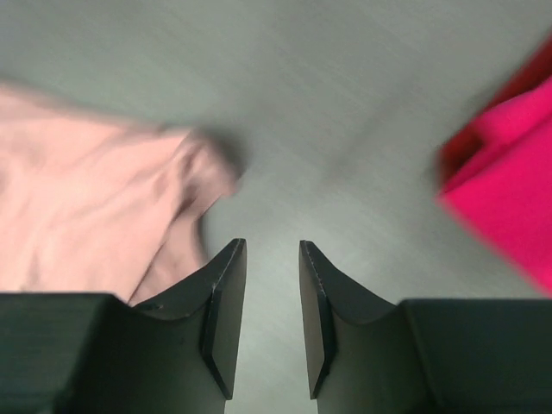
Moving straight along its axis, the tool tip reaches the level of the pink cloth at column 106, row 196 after 13.6cm.
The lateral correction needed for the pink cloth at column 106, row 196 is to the left.
